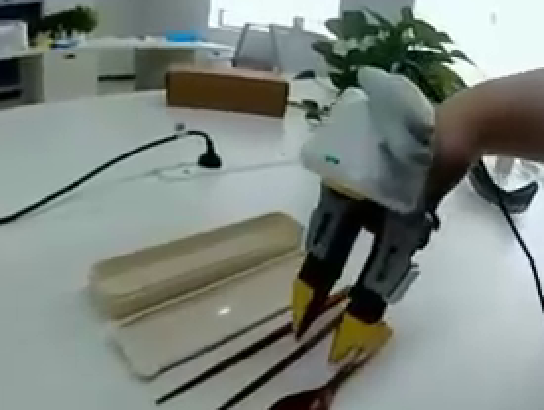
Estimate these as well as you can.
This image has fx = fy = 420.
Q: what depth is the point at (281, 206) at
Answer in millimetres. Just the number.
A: 563
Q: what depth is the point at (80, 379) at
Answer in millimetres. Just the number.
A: 246
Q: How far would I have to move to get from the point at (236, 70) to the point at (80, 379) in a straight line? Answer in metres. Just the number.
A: 0.99
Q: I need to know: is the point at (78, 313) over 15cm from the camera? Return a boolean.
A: True
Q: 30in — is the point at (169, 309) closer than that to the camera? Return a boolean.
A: True
